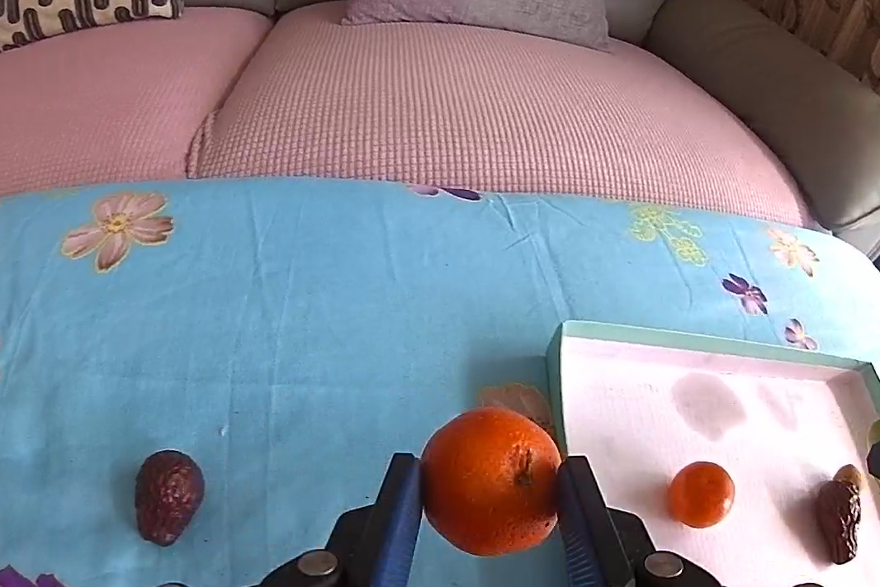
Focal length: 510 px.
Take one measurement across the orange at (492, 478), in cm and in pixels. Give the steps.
Actual size ≈ 3.9 cm
Edges: (492, 405), (492, 556)
Size in the image = 556 - 405 = 151 px
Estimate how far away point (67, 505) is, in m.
0.175
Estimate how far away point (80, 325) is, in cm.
23.2
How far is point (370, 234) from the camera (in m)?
0.330
